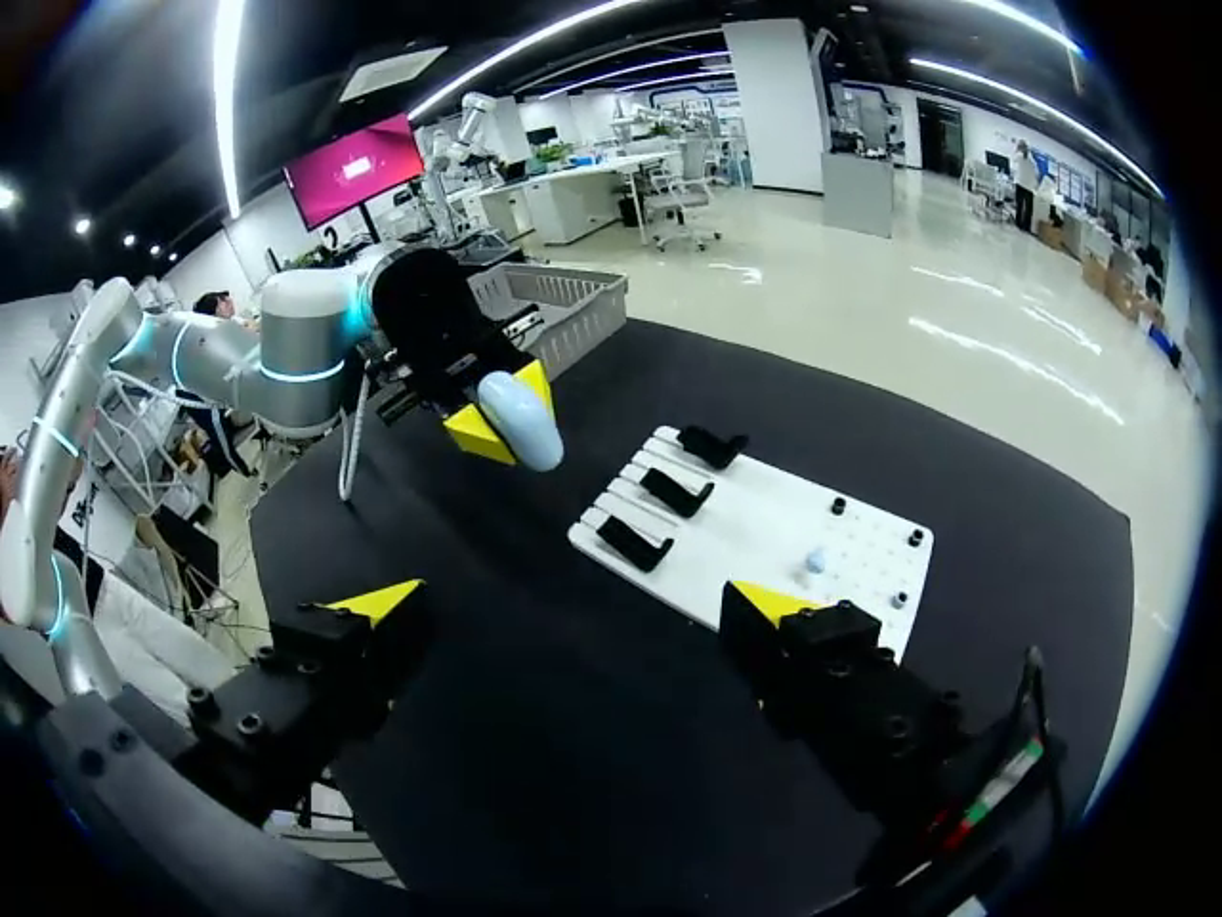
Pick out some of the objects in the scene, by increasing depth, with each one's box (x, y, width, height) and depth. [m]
1. white pegboard: [569, 426, 365, 231], 0.308 m
2. black plastic clip: [596, 516, 78, 57], 0.315 m
3. black plastic clip: [640, 468, 74, 52], 0.326 m
4. black plastic clip: [678, 426, 70, 44], 0.347 m
5. gray plastic crate: [468, 264, 160, 116], 0.497 m
6. pink monitor screen: [284, 115, 140, 114], 1.196 m
7. white office chair: [643, 170, 79, 80], 2.637 m
8. white desk: [474, 151, 196, 94], 3.398 m

